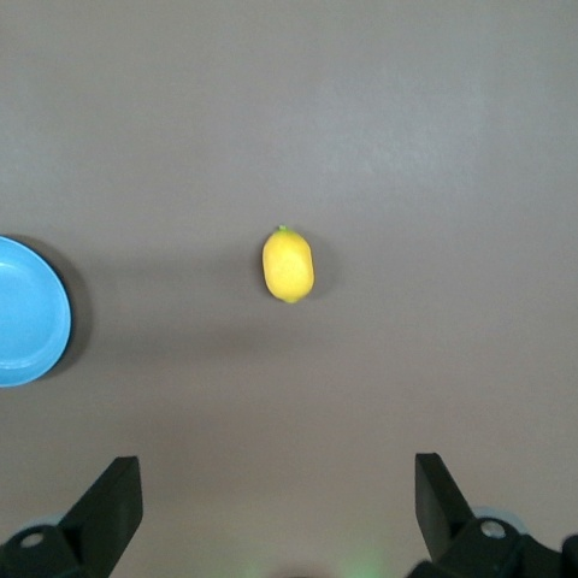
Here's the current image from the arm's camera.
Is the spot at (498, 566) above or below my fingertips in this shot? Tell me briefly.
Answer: The spot at (498, 566) appears below the fingertips in the shot.
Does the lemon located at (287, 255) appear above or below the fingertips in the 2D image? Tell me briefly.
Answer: The lemon located at (287, 255) appears above the fingertips in the 2D image.
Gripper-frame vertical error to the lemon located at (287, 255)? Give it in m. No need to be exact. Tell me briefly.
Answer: You'd move 0.06 m up.
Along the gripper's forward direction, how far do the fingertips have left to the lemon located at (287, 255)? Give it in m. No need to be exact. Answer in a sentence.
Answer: The forward offset of the lemon located at (287, 255) from the gripper's fingertips along the tool axis is 0.39 m.
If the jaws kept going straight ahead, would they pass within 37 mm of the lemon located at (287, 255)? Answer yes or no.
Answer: no
